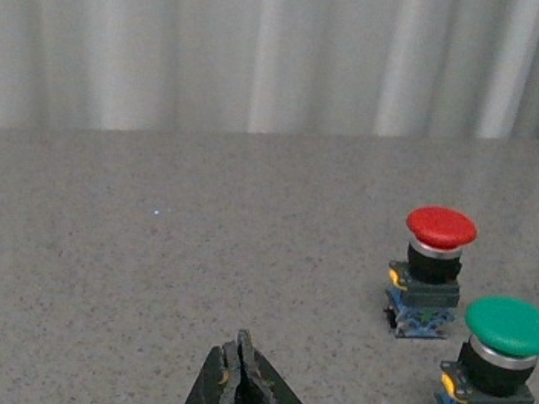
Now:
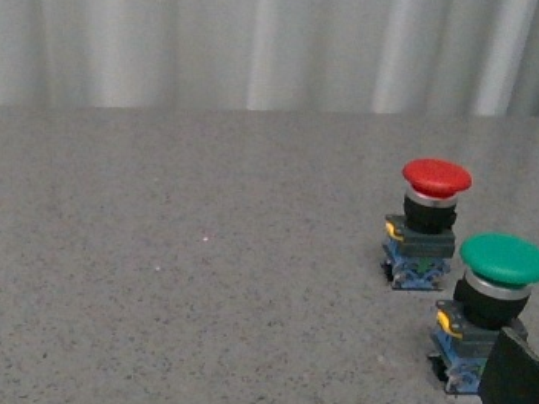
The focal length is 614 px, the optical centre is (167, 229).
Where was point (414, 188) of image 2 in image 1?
[418, 239]
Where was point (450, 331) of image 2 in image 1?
[455, 396]
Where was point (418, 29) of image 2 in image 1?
[422, 52]
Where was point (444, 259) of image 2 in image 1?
[449, 308]
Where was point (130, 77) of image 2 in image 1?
[130, 100]
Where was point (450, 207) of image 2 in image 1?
[455, 258]
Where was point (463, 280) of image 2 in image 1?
[468, 345]
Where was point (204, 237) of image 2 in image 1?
[205, 278]
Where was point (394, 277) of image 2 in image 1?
[397, 325]
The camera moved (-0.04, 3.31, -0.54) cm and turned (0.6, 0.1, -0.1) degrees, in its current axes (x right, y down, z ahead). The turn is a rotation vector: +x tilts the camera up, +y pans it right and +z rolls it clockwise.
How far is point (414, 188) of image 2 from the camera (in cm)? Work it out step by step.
In image 1: (418, 239)
Lens distortion: small
Corrected for the turn = (418, 239) rotated by (-0.6, -0.1, 0.1) degrees = (417, 246)
Disparity in y = 246 - 188 = 58 px
Pixels from centre = 246 - 229 = 17 px
Depth = (focal length * move down - pixels from centre * move ahead) / disparity = (614 * 3.31 - 17 * (-0.54)) / 58 = (2032.34 - (-9.18)) / 58 = 2041.52 / 58 = 35.2 cm
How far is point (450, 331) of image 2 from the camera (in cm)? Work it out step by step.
In image 1: (455, 396)
Lens distortion: small
Corrected for the turn = (455, 396) rotated by (-0.6, -0.1, 0.1) degrees = (454, 403)
Disparity in y = 403 - 331 = 72 px
Pixels from centre = 403 - 229 = 174 px
Depth = (focal length * move down - pixels from centre * move ahead) / disparity = (614 * 3.31 - 174 * (-0.54)) / 72 = (2032.34 - (-93.96)) / 72 = 2126.3 / 72 = 29.5 cm
